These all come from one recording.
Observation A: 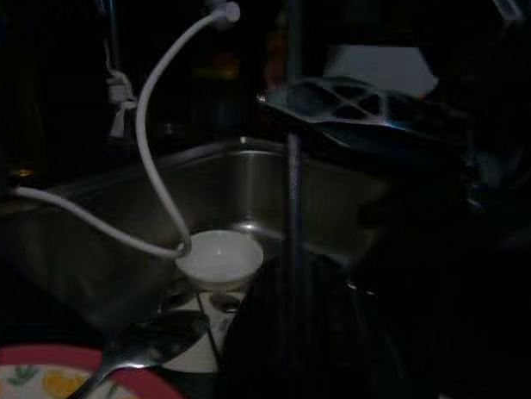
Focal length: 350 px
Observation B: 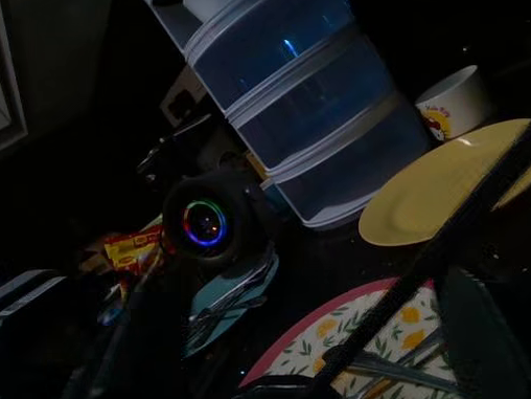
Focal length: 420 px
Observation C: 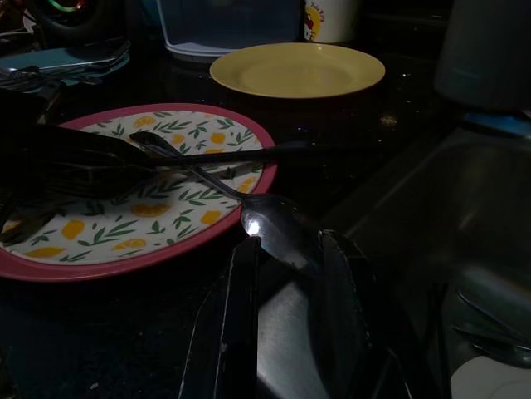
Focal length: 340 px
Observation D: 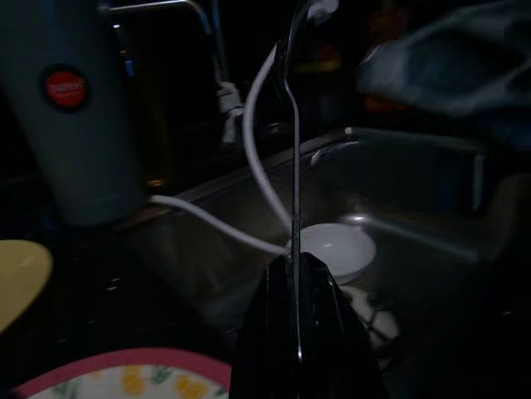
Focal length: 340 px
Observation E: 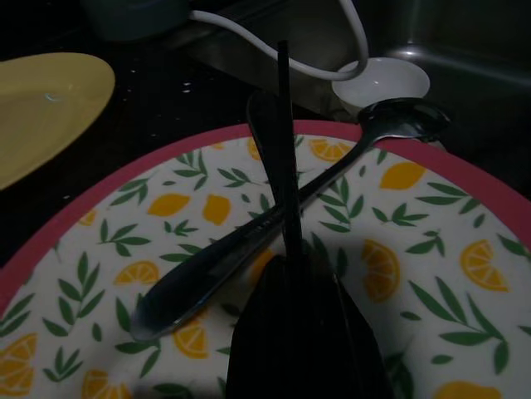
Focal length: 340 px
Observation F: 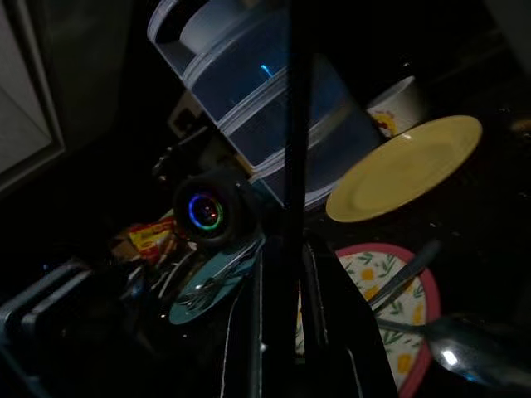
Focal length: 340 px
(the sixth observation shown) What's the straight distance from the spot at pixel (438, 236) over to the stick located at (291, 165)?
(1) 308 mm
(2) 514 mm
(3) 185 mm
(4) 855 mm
1
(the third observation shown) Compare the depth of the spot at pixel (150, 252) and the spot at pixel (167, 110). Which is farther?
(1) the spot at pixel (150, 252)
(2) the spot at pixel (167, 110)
2
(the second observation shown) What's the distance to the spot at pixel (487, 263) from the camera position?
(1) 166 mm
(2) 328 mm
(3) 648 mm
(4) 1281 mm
2
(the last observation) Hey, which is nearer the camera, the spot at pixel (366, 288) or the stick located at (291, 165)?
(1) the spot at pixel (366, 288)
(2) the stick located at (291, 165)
2
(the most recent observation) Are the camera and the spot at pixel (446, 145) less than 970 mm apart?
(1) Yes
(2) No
1
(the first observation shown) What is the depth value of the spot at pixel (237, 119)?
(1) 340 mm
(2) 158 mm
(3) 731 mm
3
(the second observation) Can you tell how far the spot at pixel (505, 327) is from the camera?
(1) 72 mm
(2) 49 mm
1
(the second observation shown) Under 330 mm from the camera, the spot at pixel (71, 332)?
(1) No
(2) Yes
2
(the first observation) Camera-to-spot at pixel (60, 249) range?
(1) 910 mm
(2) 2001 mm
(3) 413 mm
3
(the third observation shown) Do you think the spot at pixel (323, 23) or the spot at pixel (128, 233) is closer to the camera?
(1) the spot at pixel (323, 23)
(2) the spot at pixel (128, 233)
2
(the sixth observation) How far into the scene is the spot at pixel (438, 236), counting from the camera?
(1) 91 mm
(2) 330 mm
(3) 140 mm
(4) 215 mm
2
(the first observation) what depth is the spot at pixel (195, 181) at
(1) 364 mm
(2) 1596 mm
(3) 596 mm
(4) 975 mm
3
